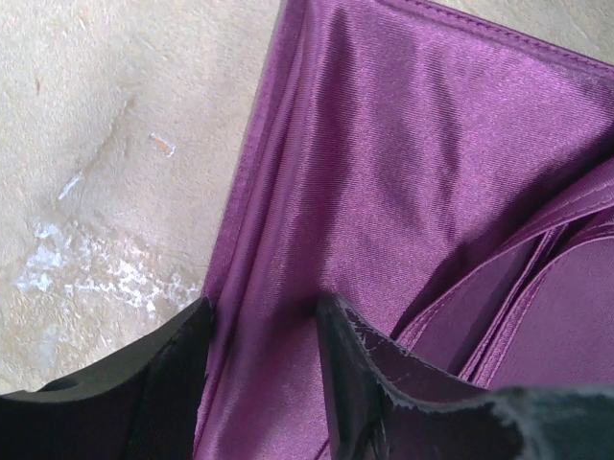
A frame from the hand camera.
What distance is the bench at pixel column 23, row 144 from the camera at? Tell me briefly.

13.7 centimeters, roughly.

What depth does the camera see the spot at column 430, row 206 at? Tell me briefly.

Roughly 14.3 centimeters.

Camera distance of the spot at column 66, row 196? Tell me briefly.

Around 14.2 centimeters.

Measure the spot at column 66, row 196 to the bench at pixel column 23, row 144, straight line. Tell me briefly.

It's about 2.2 centimeters.

Between the spot at column 316, row 364 and the spot at column 375, row 170, how far is it? Tell me briefly.

It comes to 7.5 centimeters.

Depth reading at the spot at column 588, row 328? Tell me briefly.

The spot at column 588, row 328 sits about 15.2 centimeters away.

Tell me how far into the scene the spot at column 375, row 170 sits, measured from the camera. Tell me briefly.

Around 14.0 centimeters.

Is the spot at column 368, row 318 more distant from the camera than 9.4 centimeters? Return a boolean.

true

